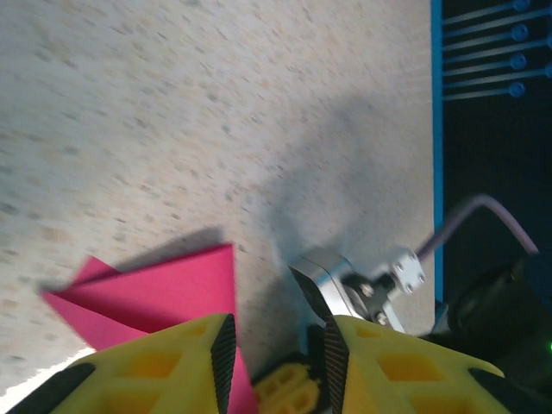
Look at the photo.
From the viewpoint of this photo, the pink paper @ column 112, row 308 is 13.9 centimetres away.
The left-right offset of the pink paper @ column 112, row 308 with respect to the end effector is 7.0 centimetres left.
